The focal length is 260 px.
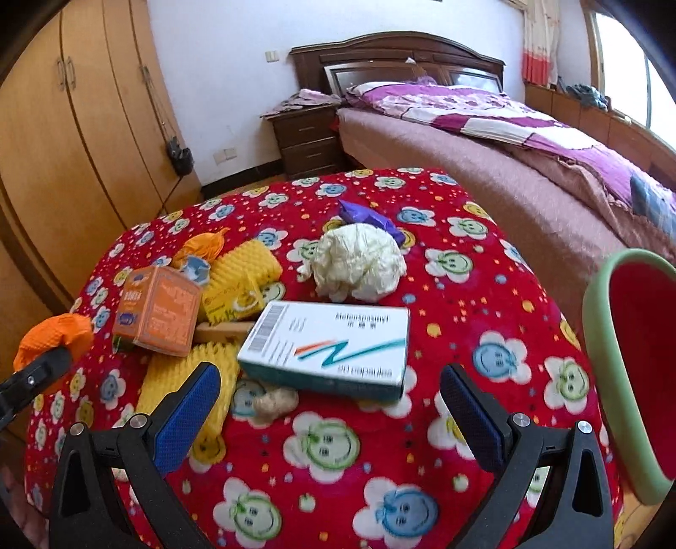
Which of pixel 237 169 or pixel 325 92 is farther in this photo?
pixel 237 169

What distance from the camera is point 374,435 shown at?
4.49 inches

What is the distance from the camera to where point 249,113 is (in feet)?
4.879

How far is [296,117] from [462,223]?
1.539 metres

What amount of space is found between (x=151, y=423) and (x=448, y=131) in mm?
1144

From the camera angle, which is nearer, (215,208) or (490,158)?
(215,208)

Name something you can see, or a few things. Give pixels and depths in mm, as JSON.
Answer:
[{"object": "white medicine box", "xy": [334, 344], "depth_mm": 131}]

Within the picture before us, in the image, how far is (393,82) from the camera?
1245mm

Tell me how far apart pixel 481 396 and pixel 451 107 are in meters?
1.564

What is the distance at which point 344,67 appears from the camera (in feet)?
4.417

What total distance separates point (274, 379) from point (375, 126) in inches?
49.07

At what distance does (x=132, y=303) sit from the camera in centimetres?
12.9

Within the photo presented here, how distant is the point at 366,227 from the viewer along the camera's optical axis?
0.168 metres

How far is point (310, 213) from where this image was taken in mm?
272

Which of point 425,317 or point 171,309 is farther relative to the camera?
point 425,317

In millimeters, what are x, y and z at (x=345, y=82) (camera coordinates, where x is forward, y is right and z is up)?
(1401, 94, 1432)

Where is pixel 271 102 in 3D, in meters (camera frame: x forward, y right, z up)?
(1.479, -0.433, 1.328)

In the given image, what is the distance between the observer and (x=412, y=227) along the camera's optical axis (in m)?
0.225
